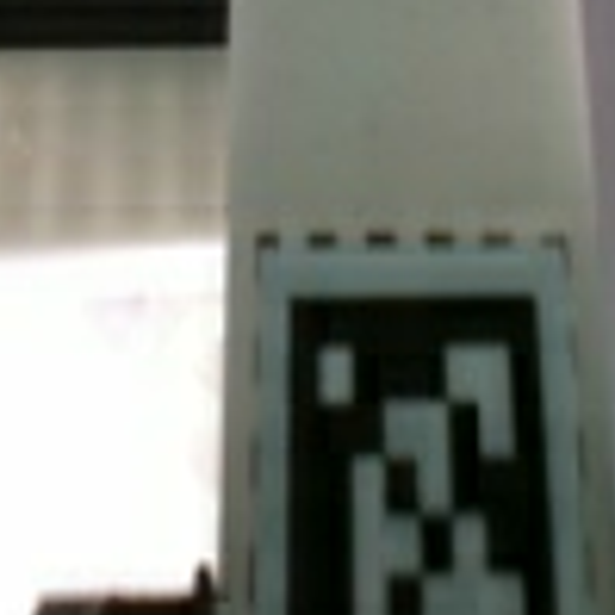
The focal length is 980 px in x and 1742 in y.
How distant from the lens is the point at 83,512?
22.7 cm

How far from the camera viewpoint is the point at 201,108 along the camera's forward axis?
0.18m

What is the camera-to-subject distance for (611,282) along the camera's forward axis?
0.737 feet

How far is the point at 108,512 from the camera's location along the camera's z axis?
0.749 feet

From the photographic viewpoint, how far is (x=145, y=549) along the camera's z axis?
0.771ft

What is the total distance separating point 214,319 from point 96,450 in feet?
0.11

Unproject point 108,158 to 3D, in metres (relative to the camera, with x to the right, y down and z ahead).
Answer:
(-0.035, -0.015, 0.173)

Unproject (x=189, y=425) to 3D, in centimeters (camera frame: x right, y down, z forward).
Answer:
(-2.6, 1.5, 22.1)

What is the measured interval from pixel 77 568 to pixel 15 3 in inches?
3.41

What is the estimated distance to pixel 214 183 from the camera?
0.571ft

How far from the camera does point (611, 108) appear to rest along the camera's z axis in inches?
8.03

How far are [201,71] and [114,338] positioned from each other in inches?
1.63

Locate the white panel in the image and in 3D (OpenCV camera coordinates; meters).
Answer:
[102,152], at (-0.036, -0.015, 0.174)

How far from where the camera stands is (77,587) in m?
0.24
